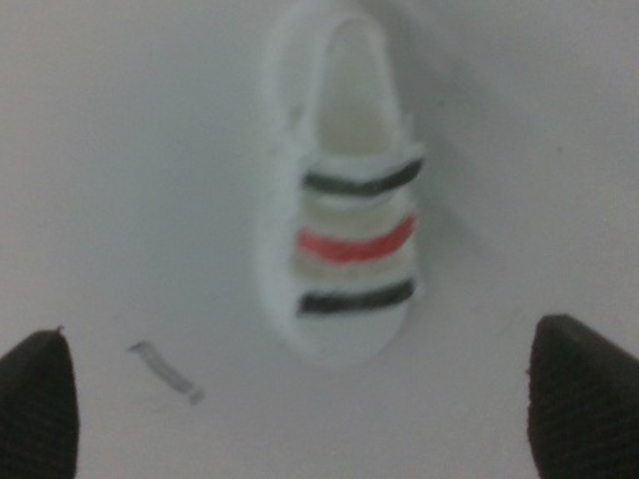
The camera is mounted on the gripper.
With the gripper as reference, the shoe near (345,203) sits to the right.
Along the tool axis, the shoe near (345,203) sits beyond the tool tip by 113 millimetres.
